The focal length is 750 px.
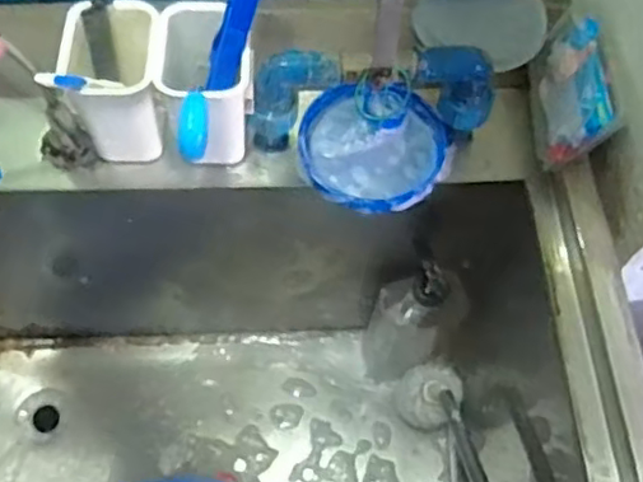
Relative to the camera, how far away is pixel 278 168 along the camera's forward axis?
0.645 m

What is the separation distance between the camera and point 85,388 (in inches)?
37.06

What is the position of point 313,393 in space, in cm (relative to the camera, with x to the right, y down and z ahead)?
(-1.0, 19.1, 95.0)

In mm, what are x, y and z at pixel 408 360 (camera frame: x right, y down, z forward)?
(99, 138, 874)

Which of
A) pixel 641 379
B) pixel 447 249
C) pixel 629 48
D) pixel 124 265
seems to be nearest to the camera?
pixel 641 379

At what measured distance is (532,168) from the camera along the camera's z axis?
0.651 meters

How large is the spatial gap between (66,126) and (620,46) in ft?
1.499

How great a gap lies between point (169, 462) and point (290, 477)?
0.147 metres

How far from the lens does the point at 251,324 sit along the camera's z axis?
97.4 cm

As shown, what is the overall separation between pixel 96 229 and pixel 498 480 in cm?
60.8

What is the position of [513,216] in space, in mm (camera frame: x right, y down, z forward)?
(196, -25, 769)

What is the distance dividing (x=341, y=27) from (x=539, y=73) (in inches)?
6.86

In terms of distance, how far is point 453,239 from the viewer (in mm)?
811

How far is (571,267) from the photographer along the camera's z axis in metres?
0.606

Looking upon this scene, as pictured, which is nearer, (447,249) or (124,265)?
(447,249)

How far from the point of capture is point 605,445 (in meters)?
0.552

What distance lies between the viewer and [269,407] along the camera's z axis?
94.3cm

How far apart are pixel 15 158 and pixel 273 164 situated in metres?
0.224

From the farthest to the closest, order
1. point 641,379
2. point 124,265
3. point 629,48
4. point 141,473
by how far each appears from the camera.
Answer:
point 124,265 > point 141,473 > point 629,48 > point 641,379

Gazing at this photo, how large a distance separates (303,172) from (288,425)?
415 millimetres

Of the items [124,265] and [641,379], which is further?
[124,265]

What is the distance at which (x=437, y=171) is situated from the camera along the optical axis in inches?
24.95

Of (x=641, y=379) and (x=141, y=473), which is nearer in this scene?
(x=641, y=379)
